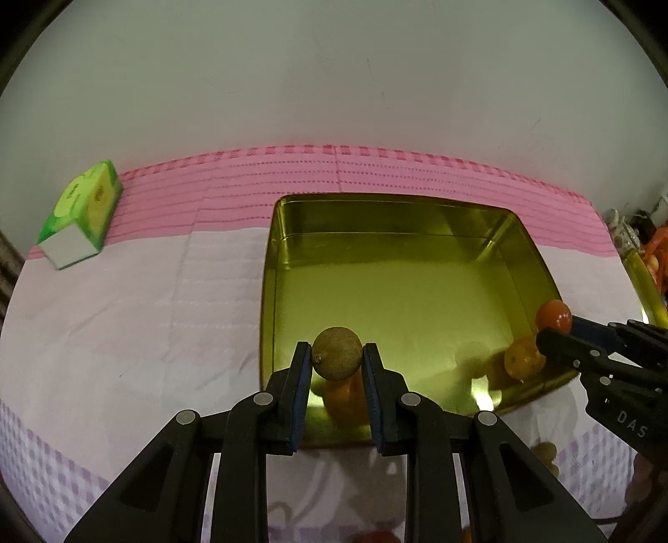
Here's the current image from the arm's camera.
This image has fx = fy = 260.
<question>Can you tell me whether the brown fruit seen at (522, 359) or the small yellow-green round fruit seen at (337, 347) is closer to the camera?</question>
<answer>The small yellow-green round fruit.</answer>
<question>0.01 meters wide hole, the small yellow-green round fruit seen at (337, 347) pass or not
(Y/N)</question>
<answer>N.</answer>
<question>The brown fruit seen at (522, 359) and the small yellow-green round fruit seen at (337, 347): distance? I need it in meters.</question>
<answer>0.150 meters.</answer>
